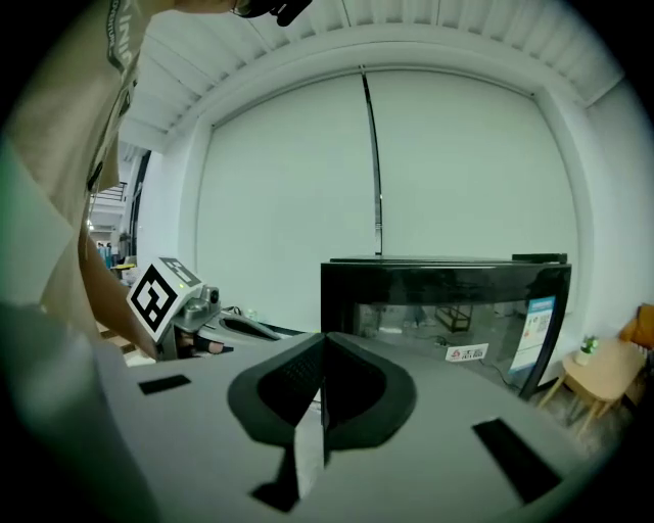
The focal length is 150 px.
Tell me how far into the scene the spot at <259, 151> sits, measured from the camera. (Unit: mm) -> 1060
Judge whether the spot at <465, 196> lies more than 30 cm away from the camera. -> yes
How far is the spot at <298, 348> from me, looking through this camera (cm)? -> 8.5
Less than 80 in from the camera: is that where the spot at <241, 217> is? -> yes
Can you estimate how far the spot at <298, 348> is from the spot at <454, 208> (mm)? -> 1039
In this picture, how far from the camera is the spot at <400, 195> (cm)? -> 82.3
